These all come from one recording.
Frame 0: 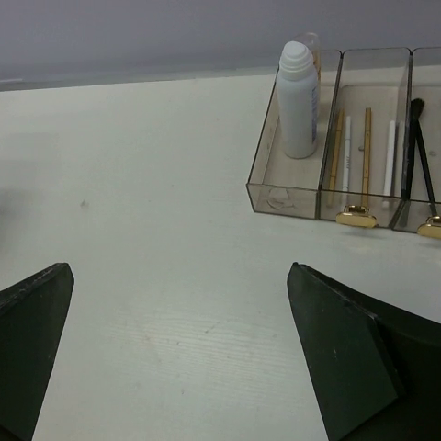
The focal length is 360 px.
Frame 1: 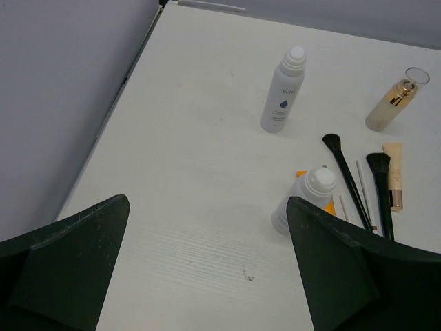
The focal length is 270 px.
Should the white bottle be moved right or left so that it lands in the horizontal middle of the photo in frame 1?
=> left
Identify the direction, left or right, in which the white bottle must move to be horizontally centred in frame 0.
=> left
